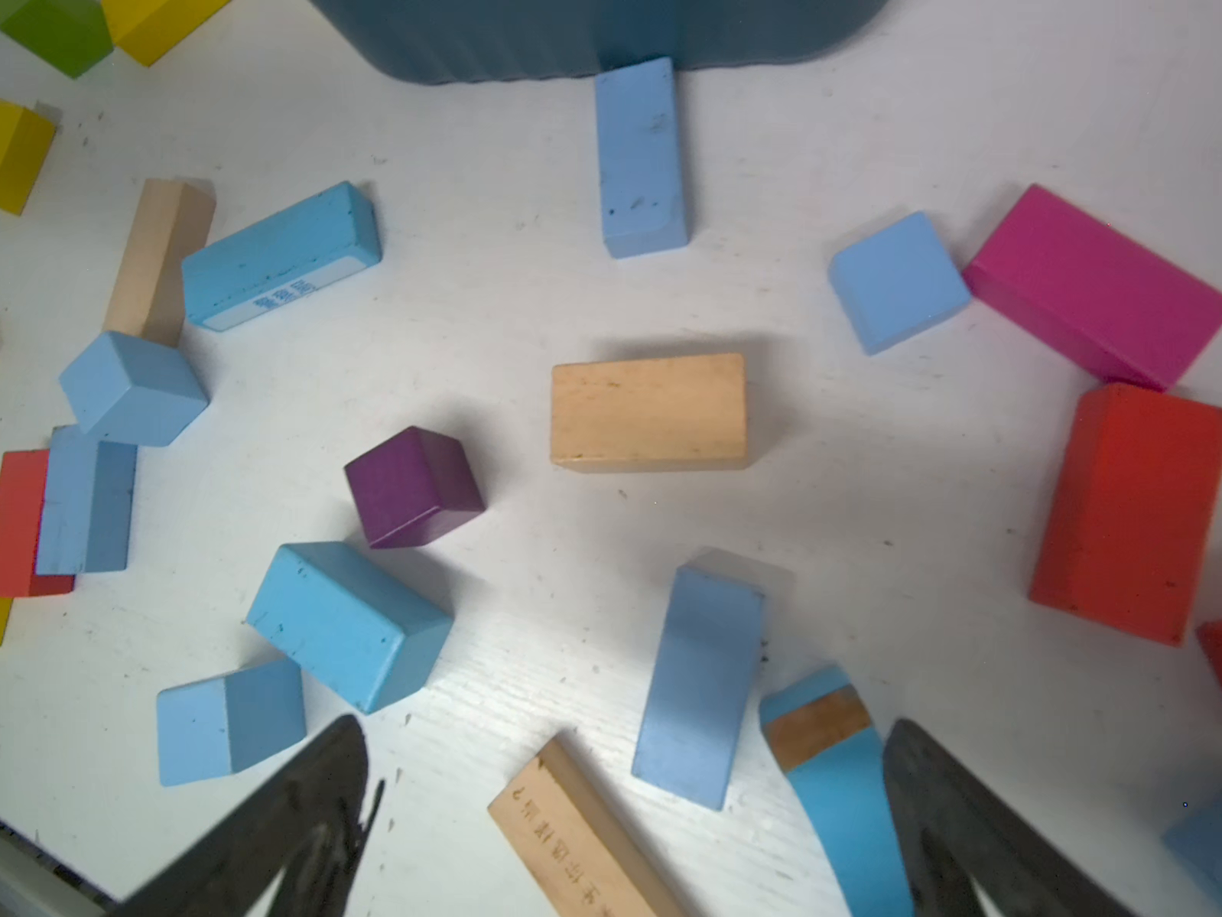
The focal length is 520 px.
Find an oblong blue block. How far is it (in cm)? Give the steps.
Location: (699, 683)
Edges: (652, 675), (749, 698)
Span in the image = √((749 − 652)² + (698 − 675)²) = 100 px
True span ≈ 3.0 cm
Distance = focal length × true span ÷ span in the image = 520 × 3.0 ÷ 100 = 15.6 cm
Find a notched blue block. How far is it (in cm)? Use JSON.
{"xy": [833, 778], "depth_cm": 14.3}
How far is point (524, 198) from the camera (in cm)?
20.6
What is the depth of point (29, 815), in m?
0.223
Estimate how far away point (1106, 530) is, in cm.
13.9
